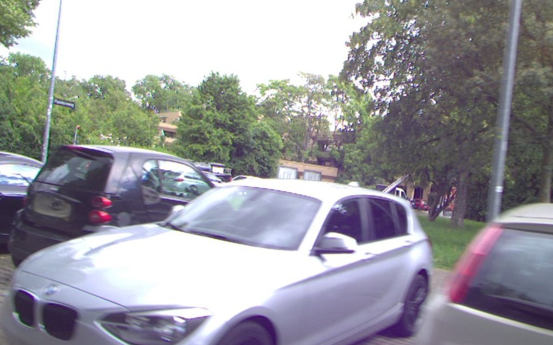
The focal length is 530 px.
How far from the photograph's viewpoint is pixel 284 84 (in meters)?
78.0

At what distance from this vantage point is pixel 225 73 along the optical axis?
1936 inches

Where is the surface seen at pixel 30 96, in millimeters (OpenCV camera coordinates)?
(-17667, -5314, 40674)

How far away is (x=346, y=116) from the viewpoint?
240 feet

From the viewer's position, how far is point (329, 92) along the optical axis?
7319 cm

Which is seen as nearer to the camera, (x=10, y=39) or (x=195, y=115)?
(x=10, y=39)

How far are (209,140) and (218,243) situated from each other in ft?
143

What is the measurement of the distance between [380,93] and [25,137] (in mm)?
23967

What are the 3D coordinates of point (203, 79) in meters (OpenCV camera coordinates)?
(-6.47, -8.03, 49.05)

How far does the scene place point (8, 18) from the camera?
506 inches

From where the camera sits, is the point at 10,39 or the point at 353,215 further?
the point at 10,39

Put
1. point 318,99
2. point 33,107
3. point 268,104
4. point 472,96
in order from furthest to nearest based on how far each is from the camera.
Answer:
point 268,104, point 318,99, point 33,107, point 472,96

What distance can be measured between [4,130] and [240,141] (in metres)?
18.9

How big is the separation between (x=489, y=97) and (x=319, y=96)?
2329 inches

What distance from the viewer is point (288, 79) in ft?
260

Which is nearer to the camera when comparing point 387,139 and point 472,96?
point 472,96

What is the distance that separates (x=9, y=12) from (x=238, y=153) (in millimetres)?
37249

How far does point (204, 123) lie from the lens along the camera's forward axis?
153ft

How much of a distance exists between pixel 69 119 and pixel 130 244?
36.4 metres

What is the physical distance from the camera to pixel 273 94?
74.9 meters

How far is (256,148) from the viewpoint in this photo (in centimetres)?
4989

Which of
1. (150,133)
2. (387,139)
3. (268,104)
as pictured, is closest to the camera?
(387,139)

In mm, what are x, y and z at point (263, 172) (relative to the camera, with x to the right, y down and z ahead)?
(-1136, 15, 50313)
